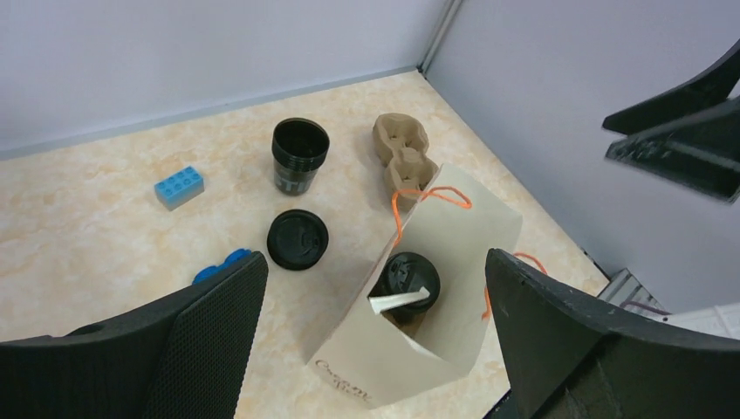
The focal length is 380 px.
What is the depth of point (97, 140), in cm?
62.3
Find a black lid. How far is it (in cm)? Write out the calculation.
Location: (299, 235)
Endpoints: (297, 209), (297, 270)
Apparent span = 270 - 209 = 61 px
Physical span ≈ 9.5 cm
Distance = focal length · physical span / apparent span = 380 · 9.5 / 61 = 59.2 cm
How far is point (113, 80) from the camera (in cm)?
58.5
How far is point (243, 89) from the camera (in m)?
0.76
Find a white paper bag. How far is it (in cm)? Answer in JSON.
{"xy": [381, 366], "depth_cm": 38.5}
